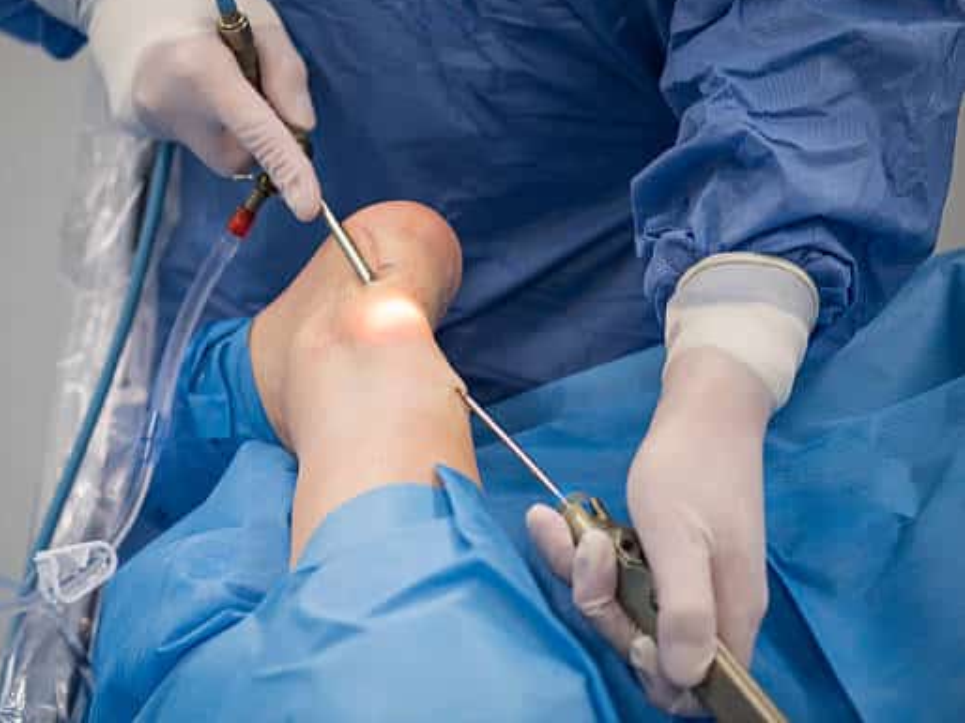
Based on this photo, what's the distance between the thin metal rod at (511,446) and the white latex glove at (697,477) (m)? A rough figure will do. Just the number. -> 0.1
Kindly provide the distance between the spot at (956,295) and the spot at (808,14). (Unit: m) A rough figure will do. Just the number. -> 0.2
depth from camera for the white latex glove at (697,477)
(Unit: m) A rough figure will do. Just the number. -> 1.1
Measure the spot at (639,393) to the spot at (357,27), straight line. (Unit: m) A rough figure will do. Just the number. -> 0.3
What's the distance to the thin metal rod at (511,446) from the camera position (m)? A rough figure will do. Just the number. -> 1.1
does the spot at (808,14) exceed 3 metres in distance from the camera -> no
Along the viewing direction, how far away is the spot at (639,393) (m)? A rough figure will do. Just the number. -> 1.3
